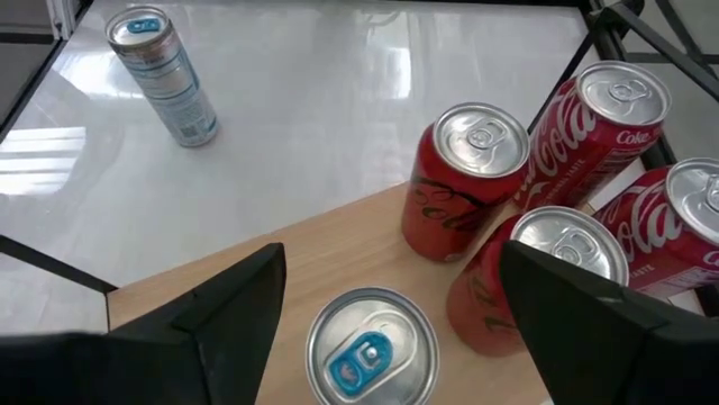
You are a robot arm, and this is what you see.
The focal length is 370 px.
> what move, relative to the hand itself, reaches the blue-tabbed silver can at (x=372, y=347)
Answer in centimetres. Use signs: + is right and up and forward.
(-0.5, -4.6, 1.7)
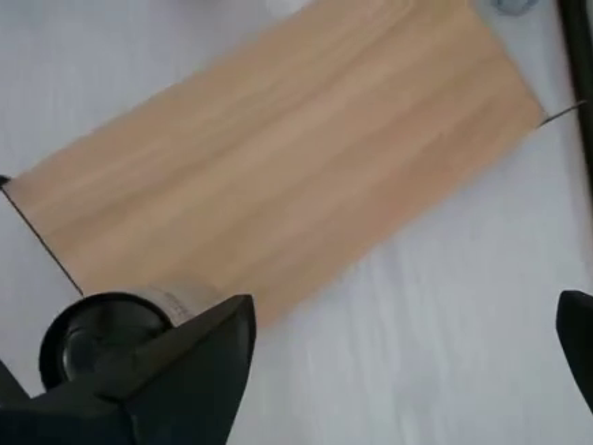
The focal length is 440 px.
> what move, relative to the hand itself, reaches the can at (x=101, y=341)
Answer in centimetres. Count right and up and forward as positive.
(-12.2, -4.8, 6.5)
